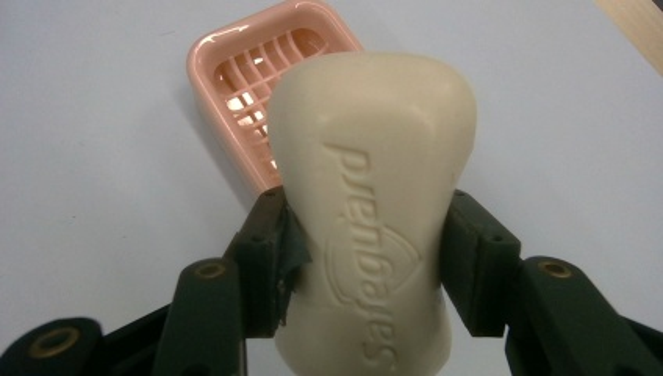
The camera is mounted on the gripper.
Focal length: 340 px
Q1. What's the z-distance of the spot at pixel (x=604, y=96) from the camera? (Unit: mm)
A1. 240 millimeters.

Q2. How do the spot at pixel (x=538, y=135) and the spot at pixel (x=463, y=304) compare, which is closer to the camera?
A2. The spot at pixel (x=463, y=304).

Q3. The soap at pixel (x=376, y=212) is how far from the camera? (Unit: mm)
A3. 80 millimeters.

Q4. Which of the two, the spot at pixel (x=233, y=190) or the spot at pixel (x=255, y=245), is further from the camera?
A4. The spot at pixel (x=233, y=190).

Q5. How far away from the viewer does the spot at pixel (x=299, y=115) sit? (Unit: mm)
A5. 78 millimeters.

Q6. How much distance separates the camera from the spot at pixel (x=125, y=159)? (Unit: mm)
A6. 174 millimeters.

